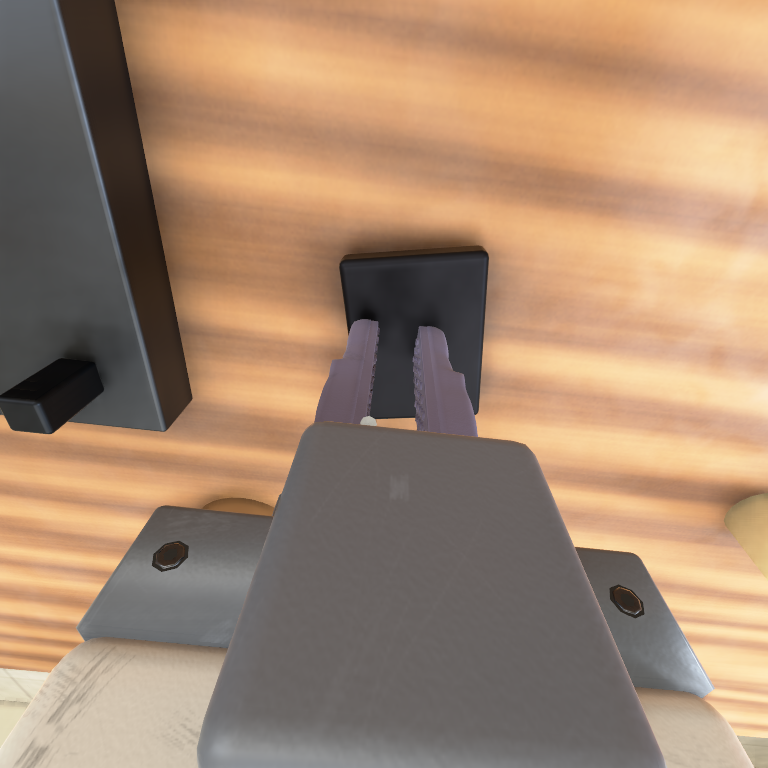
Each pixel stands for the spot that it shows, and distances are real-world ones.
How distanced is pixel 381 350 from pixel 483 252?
58 mm

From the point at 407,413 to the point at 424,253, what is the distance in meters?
0.076

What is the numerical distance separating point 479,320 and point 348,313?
0.183 ft

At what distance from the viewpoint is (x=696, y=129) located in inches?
5.35

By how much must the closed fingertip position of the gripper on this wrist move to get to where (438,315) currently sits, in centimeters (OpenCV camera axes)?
(1.7, -1.0, -0.6)

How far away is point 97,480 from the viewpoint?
0.802 feet

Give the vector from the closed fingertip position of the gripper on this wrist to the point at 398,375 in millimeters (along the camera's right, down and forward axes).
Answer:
(1, 15, 11)

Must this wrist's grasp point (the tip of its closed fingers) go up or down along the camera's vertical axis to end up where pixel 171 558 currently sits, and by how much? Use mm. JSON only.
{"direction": "down", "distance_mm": 44}

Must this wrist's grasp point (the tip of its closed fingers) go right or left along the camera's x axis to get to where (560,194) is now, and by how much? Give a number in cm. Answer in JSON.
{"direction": "right", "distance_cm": 6.3}

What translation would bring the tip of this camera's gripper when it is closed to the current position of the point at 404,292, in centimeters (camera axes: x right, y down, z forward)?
(0.3, -1.9, -1.0)

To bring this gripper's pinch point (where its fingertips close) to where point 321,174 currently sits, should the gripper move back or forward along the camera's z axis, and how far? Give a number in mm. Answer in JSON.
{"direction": "back", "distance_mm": 19}

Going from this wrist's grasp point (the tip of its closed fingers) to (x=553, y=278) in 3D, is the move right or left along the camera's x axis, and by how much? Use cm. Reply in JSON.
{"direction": "right", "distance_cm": 6.8}

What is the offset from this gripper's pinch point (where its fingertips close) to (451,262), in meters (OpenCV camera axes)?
(0.021, -0.029, -0.018)

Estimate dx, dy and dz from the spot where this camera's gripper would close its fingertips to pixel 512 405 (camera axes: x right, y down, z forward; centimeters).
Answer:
(6.2, 3.0, 3.4)

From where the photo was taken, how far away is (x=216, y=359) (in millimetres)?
194

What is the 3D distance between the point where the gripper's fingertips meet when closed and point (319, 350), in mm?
43

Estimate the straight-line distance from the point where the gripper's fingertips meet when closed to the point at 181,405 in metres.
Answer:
0.117

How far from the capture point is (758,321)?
172mm

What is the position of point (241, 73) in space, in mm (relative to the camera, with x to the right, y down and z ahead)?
(-49, -107, 133)

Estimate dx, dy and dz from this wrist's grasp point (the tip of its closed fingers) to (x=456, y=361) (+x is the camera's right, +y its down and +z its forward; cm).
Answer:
(2.7, 0.9, 0.6)
